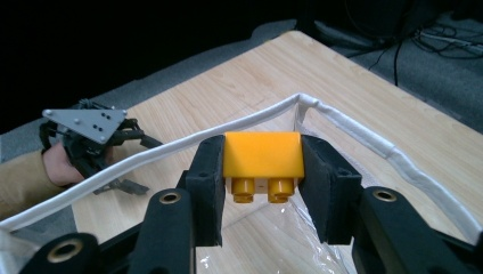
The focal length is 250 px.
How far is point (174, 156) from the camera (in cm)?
42.6
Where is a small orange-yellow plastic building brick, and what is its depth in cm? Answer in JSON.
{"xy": [262, 156], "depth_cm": 9.6}
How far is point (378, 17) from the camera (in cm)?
144.1
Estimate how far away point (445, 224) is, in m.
0.317
